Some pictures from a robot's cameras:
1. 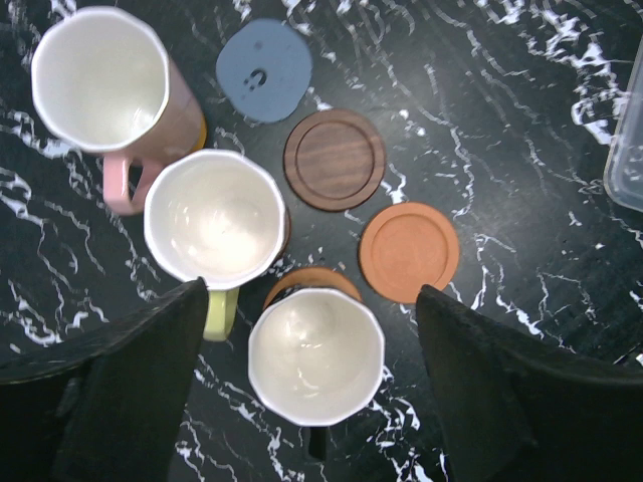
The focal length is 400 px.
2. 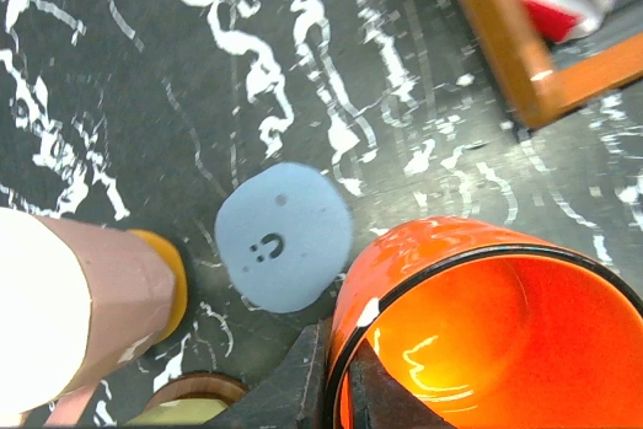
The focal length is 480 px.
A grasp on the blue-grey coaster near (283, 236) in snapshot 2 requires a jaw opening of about 8.3 cm.
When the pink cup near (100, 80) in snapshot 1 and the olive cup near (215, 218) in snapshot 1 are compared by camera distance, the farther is the olive cup.
